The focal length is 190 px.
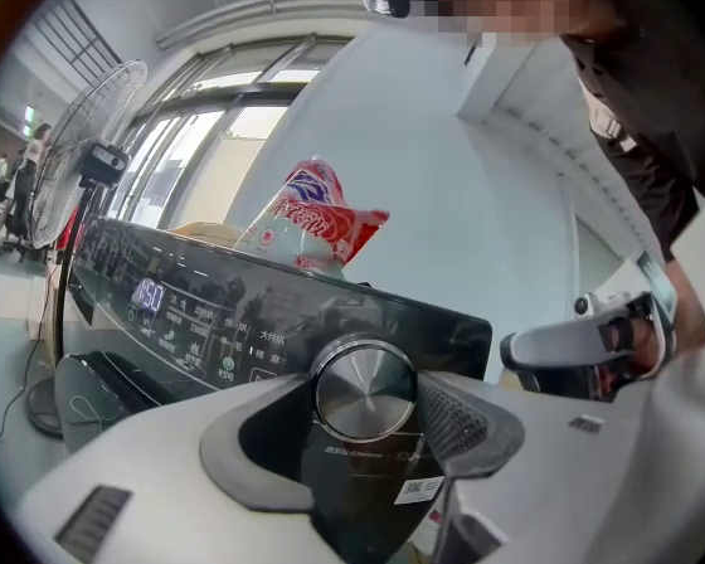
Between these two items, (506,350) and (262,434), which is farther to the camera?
(506,350)

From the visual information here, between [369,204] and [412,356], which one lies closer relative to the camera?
[412,356]

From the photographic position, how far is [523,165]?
1.06 metres

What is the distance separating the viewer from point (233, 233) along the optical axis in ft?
1.17

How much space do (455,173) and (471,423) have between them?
1357mm

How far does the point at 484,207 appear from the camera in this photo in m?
0.99

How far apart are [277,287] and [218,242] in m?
0.33

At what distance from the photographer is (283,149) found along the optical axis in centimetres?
102.4

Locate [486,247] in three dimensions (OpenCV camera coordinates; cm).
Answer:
(78.8, -21.1, 96.2)

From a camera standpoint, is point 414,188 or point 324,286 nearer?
point 324,286

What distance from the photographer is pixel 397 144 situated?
1.03m

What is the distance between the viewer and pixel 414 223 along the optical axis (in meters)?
0.97

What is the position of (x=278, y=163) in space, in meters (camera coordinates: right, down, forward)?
(-0.449, -0.715, 1.011)

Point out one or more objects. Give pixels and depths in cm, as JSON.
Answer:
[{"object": "dial", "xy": [365, 390], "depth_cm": 10.9}]

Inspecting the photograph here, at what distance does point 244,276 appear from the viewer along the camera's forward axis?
12.1cm

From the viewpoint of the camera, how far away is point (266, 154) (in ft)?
3.34

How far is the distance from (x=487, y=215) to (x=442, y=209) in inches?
12.86

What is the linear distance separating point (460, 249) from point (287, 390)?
1.10 meters
